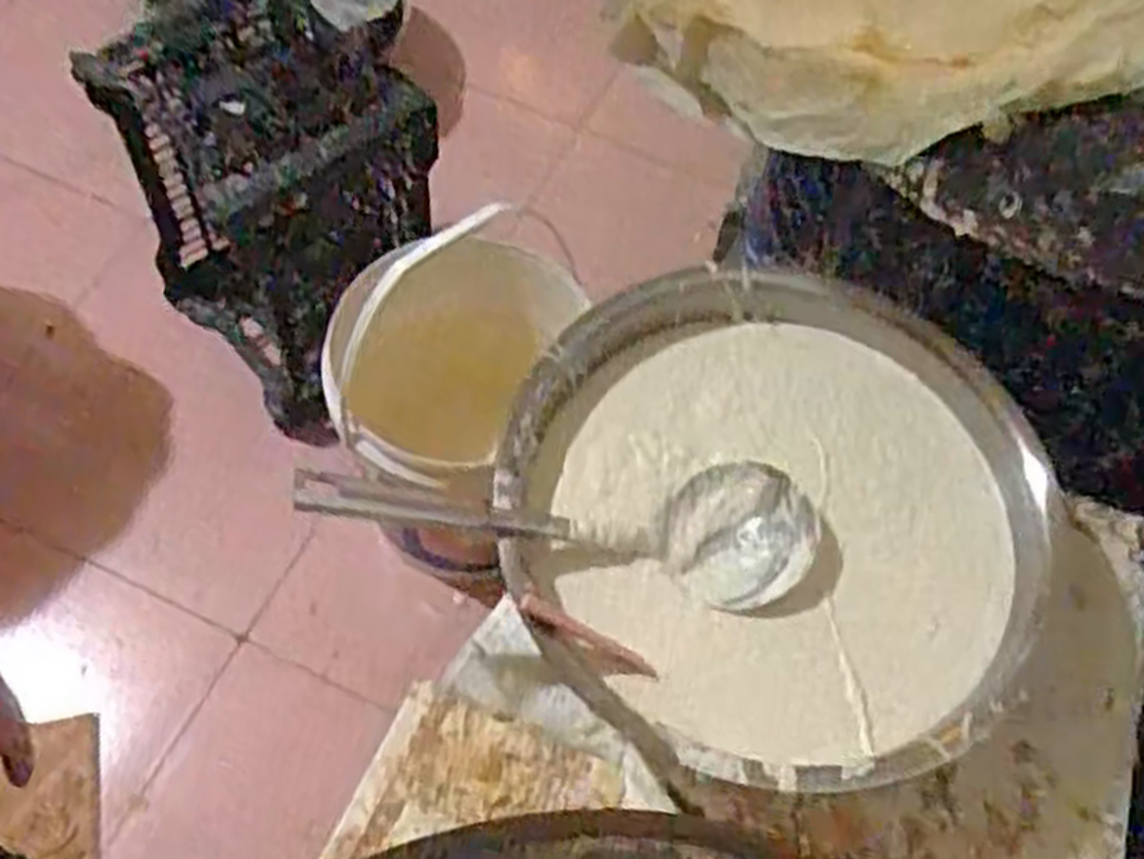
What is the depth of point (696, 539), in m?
0.74
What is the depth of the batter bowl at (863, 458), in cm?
80.9
